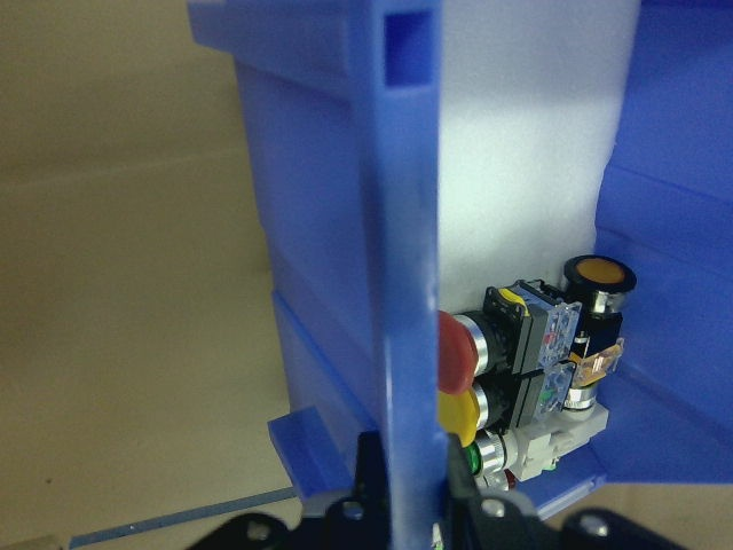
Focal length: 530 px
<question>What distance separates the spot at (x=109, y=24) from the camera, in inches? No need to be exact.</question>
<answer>About 8 in.</answer>
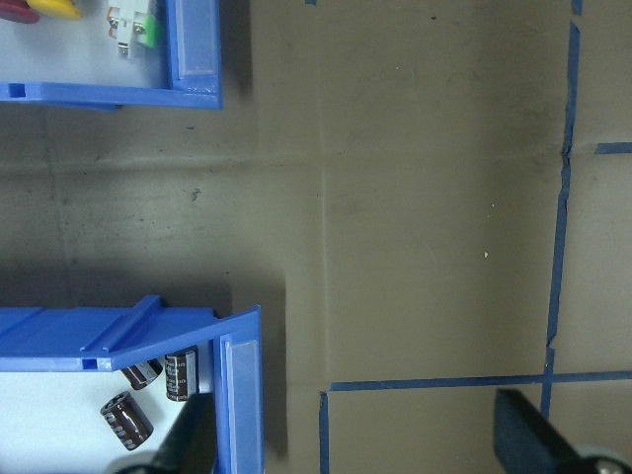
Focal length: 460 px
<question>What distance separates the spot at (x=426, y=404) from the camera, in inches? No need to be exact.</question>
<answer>About 19 in.</answer>
